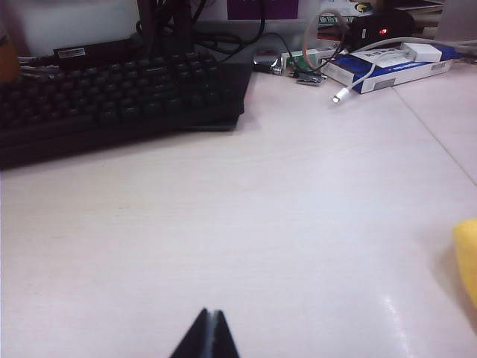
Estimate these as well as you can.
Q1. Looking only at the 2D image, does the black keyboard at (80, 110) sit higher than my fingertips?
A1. Yes

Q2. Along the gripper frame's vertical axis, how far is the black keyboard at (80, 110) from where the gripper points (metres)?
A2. Down: 0.034 metres

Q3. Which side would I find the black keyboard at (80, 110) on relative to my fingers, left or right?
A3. Left

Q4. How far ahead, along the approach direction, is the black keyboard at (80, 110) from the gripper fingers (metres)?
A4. 0.297 metres

